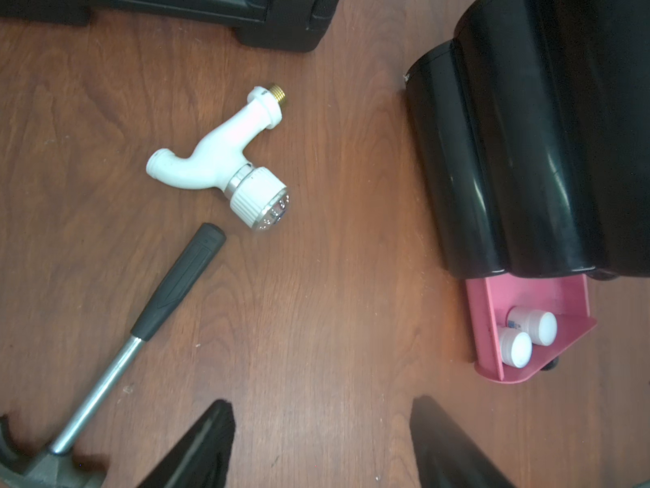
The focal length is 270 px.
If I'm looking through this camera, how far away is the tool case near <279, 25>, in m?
0.200 m.
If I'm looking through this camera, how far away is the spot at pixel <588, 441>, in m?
0.364 m.
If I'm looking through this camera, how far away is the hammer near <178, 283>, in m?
0.177 m.
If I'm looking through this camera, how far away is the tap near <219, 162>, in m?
0.182 m.
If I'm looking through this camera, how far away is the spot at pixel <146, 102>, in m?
0.189 m.
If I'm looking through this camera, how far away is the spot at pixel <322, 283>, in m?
0.230 m.
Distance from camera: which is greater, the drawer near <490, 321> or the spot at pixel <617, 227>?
The drawer near <490, 321>.
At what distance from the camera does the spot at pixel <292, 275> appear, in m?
0.220 m.
